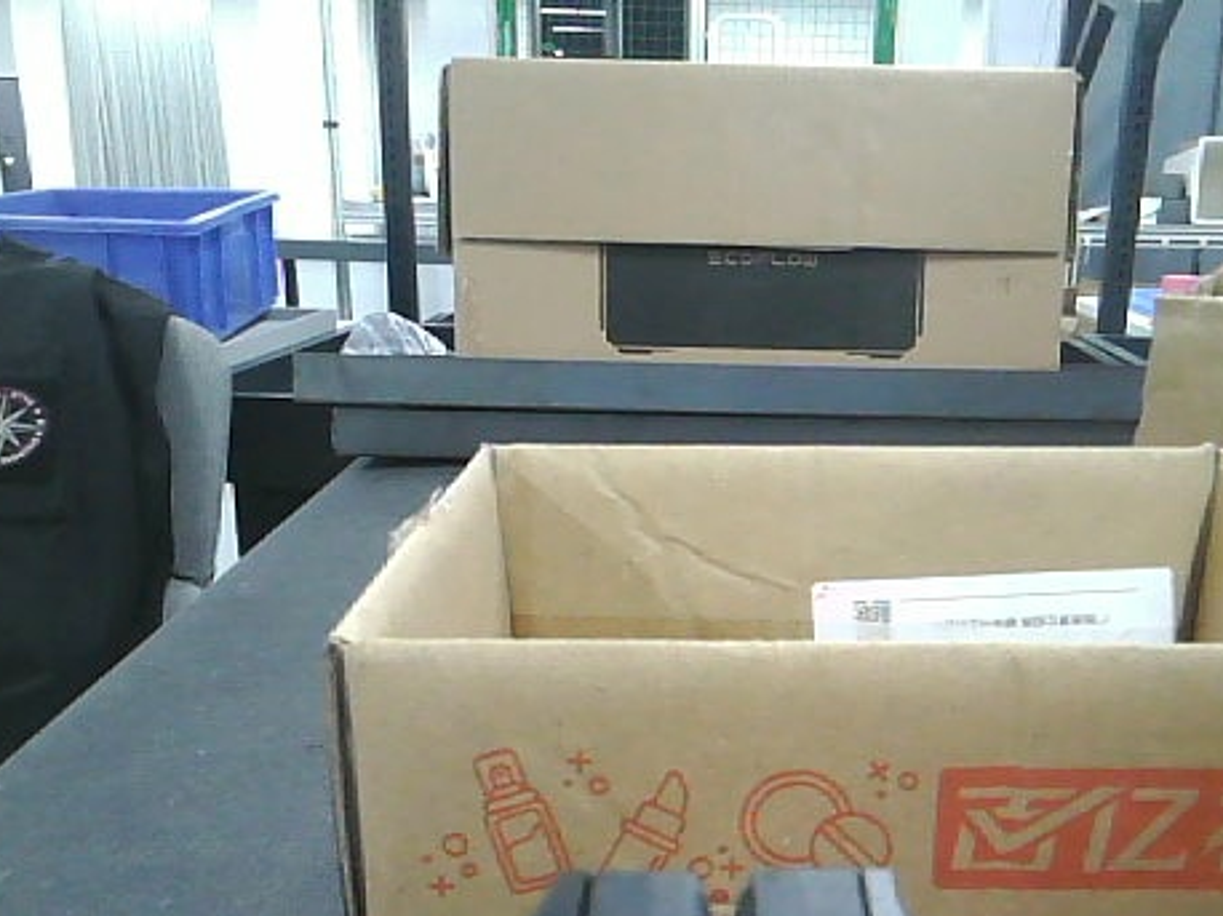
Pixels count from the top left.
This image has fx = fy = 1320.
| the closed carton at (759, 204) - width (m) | 0.209 |
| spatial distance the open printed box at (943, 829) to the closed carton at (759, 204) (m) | 0.816 |
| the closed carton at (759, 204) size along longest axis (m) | 0.460 |
